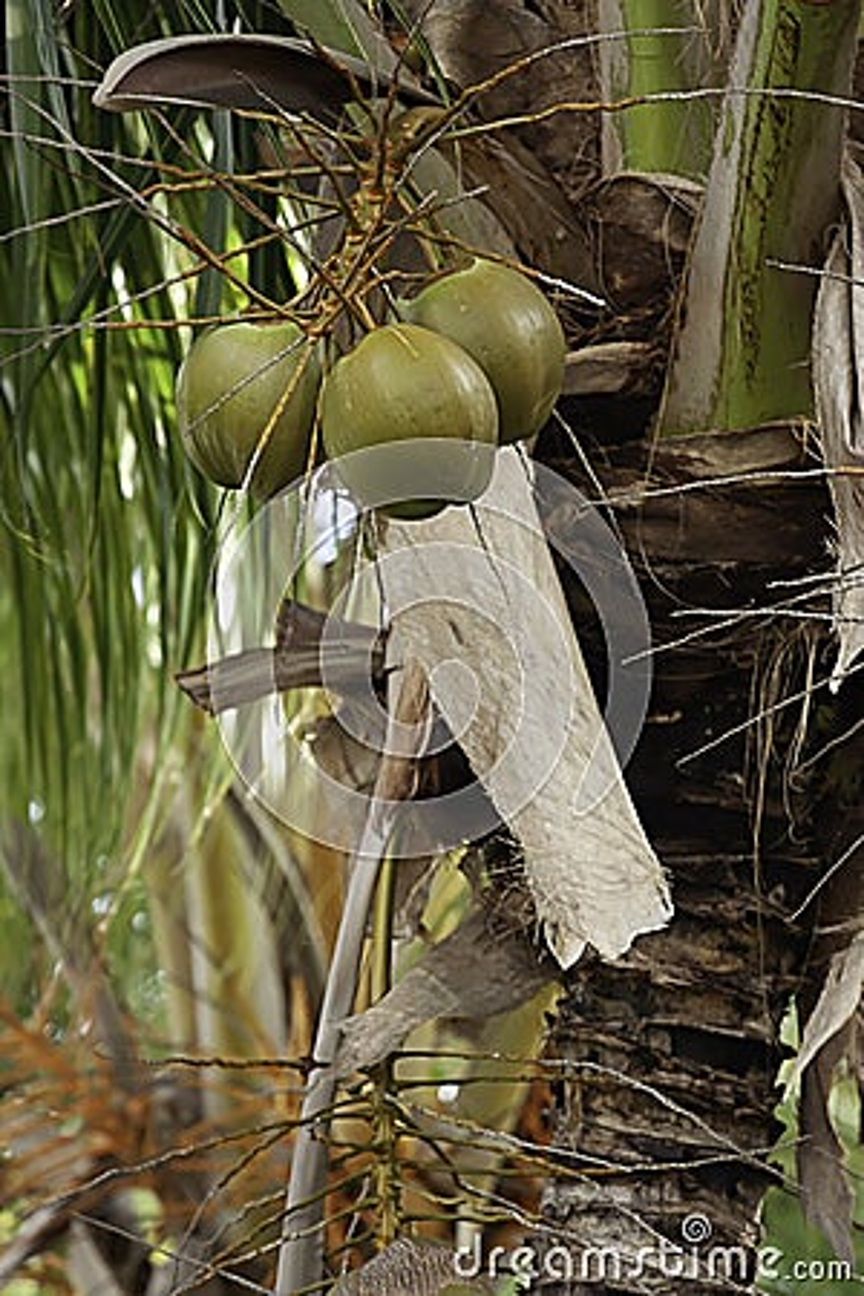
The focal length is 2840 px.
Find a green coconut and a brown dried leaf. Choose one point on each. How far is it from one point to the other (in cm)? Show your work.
Green coconut: pixel (410, 421), depth ≈ 292.3 cm
Brown dried leaf: pixel (525, 712), depth ≈ 358.4 cm
Gap across the image ≈ 34.4 cm
Depth gap = 358.4 − 292.3 = 66.1 cm
Total distance = √(gap across the image² + depth gap²) = √(34.4² + 66.1²) = 74.5 cm
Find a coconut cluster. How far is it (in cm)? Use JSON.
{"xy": [381, 396], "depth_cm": 292.5}
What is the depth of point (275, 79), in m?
3.305
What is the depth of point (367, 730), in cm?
417.9
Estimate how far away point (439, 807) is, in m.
4.037
